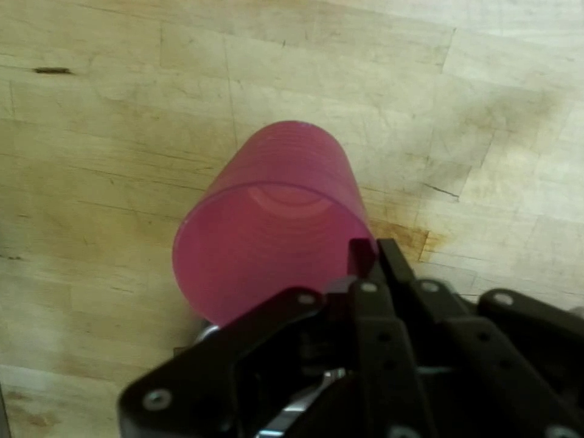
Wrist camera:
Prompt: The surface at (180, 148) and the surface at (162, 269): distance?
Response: That's roughly 9.1 cm.

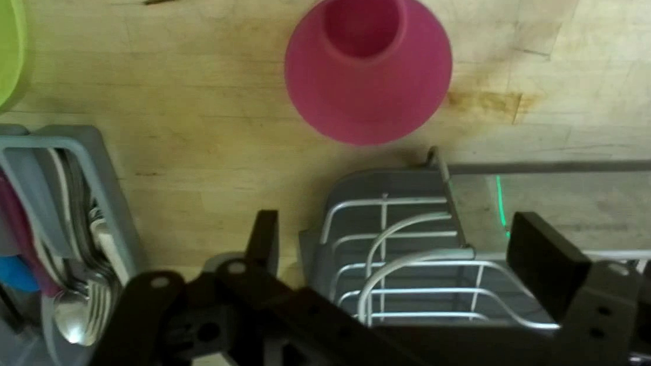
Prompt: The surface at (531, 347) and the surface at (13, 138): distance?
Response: That's roughly 31.3 cm.

